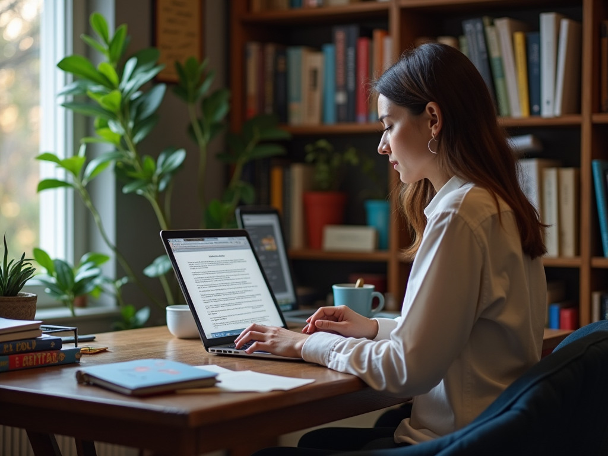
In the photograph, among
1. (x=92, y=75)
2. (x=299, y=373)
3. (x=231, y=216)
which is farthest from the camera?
(x=231, y=216)

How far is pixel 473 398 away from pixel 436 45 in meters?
0.68

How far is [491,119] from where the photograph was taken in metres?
1.50

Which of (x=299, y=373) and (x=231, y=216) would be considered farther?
(x=231, y=216)

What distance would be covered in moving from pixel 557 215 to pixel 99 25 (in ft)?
5.32

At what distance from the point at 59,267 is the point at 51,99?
0.62 metres

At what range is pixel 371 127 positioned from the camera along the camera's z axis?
2887 mm

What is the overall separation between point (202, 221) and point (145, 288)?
38 cm

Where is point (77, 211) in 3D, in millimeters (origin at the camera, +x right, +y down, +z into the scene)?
(-769, -55, 2646)

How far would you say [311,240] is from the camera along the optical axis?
311 centimetres

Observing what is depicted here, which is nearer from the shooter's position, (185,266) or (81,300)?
(185,266)

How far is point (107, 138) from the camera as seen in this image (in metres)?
2.43

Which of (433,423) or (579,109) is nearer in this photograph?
(433,423)

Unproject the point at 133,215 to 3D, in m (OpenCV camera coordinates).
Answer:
(-0.59, -0.04, 2.70)

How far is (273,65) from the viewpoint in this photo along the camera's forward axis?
3.13 metres

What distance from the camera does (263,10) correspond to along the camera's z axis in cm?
318

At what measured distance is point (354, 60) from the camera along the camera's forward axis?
2.96m

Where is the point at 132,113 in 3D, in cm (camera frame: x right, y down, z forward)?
(-55, -37, 250)

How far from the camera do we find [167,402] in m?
1.15

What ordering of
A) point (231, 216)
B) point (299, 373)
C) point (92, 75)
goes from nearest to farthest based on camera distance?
point (299, 373)
point (92, 75)
point (231, 216)

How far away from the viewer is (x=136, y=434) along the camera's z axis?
1.14 m

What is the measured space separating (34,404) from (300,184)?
194cm

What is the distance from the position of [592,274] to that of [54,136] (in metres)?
1.86
